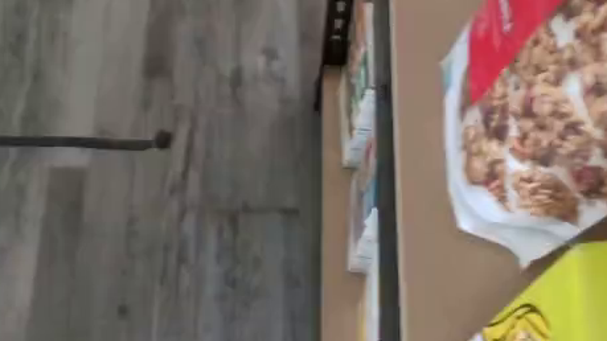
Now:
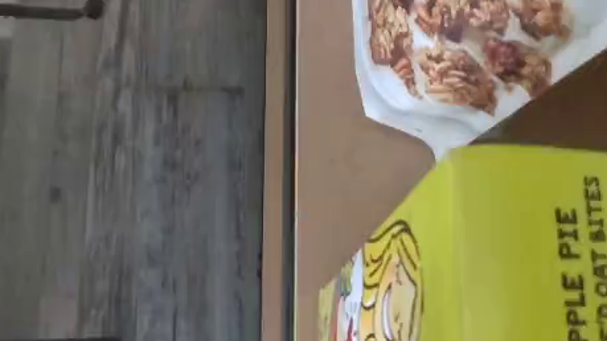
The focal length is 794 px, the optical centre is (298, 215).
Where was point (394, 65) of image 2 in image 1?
[488, 185]
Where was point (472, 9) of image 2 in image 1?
[561, 141]
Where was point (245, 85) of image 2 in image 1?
[299, 206]
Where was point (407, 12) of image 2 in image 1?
[502, 143]
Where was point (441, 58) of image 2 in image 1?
[531, 180]
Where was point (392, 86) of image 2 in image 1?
[485, 203]
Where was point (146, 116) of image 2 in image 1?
[208, 237]
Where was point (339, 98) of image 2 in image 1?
[435, 214]
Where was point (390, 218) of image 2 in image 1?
[513, 304]
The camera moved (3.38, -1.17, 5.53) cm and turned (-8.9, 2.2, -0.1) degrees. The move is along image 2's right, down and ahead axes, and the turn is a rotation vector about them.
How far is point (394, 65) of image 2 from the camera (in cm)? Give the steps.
Match in image 1: (488, 185)
Lens distortion: small
With the camera's turn undone = (488, 185) rotated by (8.9, -2.2, 0.1) degrees = (459, 61)
Disparity in x = 459 − 394 = 65 px
Pixels from centre = 459 − 298 = 161 px
Depth = (focal length × move right − pixels from centre × move ahead) ÷ disparity = (794 × 3.38 − 161 × 5.53) ÷ 65 = (2683.72 − 890.33) ÷ 65 = 1793.39 ÷ 65 = 27.6 cm
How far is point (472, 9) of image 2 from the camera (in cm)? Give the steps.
Match in image 1: (561, 141)
Lens distortion: small
With the camera's turn undone = (561, 141) rotated by (8.9, -2.2, 0.1) degrees = (534, 16)
Disparity in x = 534 − 472 = 62 px
Pixels from centre = 534 − 298 = 236 px
Depth = (focal length × move right − pixels from centre × move ahead) ÷ disparity = (794 × 3.38 − 236 × 5.53) ÷ 62 = (2683.72 − 1305.08) ÷ 62 = 1378.64 ÷ 62 = 22.2 cm
